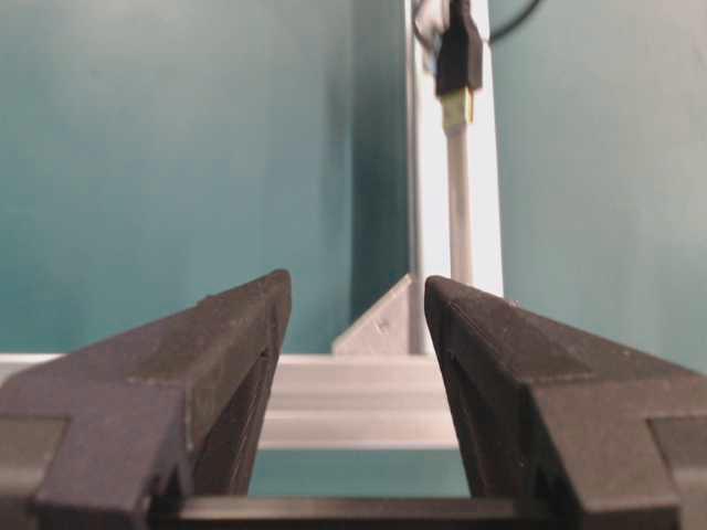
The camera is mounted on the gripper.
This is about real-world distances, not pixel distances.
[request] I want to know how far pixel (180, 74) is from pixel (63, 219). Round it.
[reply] 3 inches
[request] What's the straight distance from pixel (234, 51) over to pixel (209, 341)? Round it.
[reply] 9 inches
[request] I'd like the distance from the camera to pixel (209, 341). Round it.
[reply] 4 inches
